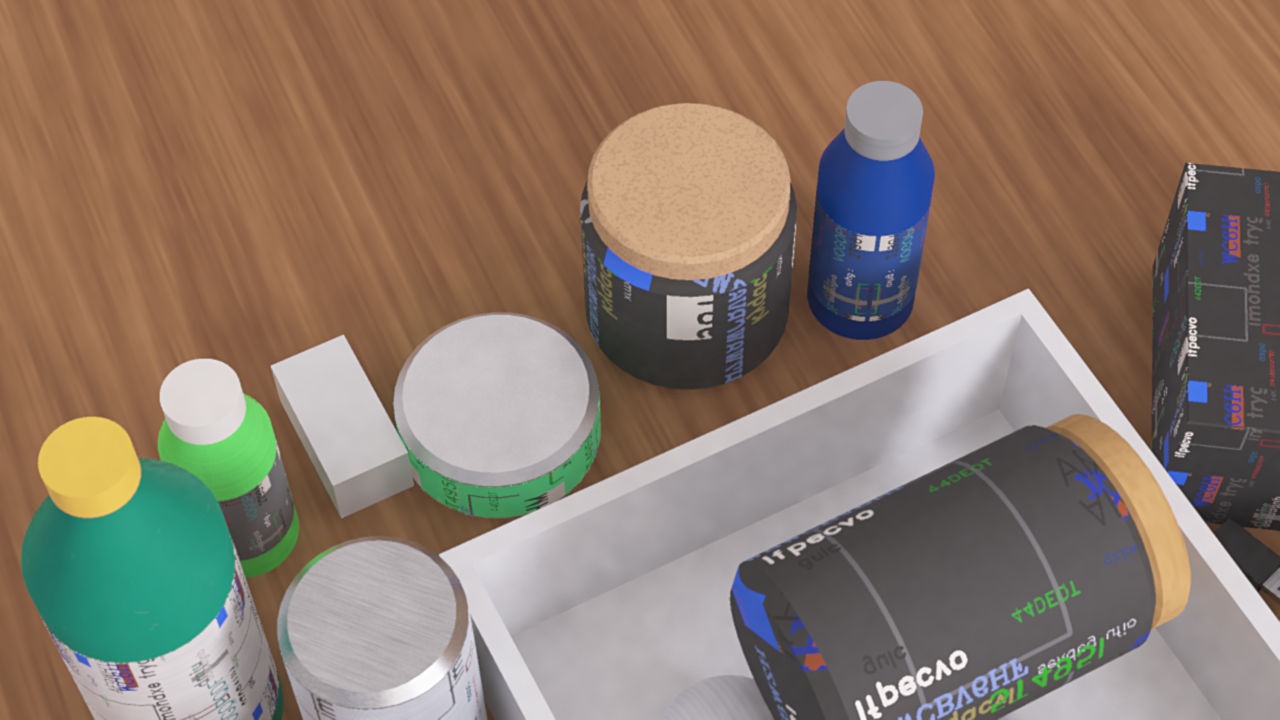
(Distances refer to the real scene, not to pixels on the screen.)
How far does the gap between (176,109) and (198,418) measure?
0.267 metres

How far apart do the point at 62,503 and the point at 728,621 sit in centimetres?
29.1

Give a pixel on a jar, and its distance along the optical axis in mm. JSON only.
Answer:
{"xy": [967, 584], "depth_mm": 743}

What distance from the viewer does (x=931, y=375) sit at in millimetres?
882

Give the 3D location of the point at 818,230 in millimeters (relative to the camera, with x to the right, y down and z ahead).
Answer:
(75, -54, 922)

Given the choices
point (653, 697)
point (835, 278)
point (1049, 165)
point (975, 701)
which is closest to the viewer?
point (975, 701)

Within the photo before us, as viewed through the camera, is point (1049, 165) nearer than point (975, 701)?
No

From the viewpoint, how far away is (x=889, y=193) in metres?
0.882

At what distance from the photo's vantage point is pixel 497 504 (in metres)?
0.901

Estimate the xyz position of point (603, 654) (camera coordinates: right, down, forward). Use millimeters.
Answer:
(-15, 117, 878)

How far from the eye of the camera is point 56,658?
88.2 centimetres

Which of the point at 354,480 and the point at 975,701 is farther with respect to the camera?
the point at 354,480

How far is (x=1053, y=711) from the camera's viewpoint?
0.862 meters

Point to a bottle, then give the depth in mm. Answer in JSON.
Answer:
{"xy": [871, 215], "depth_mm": 888}

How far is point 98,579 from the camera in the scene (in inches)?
28.55

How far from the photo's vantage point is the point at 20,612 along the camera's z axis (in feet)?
2.932

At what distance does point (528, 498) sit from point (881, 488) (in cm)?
14.7

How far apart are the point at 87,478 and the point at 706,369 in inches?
12.15

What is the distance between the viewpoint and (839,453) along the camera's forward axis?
2.943ft
